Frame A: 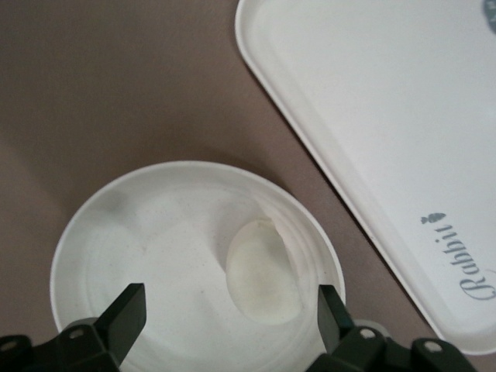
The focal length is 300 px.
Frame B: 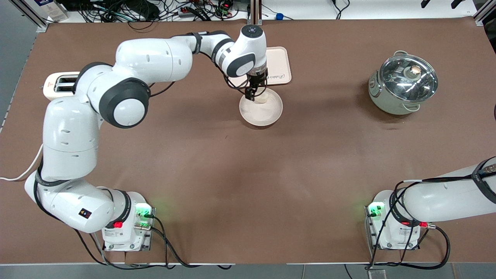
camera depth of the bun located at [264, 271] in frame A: 180 millimeters
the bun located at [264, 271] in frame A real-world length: 64 millimeters
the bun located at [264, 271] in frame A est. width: 41 millimeters
